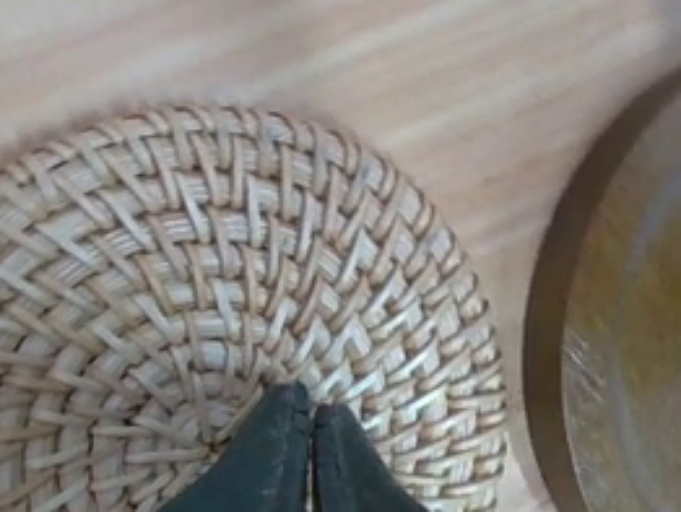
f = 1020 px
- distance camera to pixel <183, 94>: 5.8in
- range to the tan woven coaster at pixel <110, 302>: 5.4in
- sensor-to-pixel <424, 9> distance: 6.3in
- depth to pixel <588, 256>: 6.5in
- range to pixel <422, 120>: 6.4in
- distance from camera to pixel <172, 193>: 5.6in
